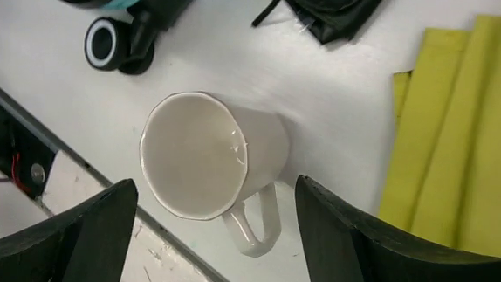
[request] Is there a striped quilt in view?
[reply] No
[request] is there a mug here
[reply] Yes
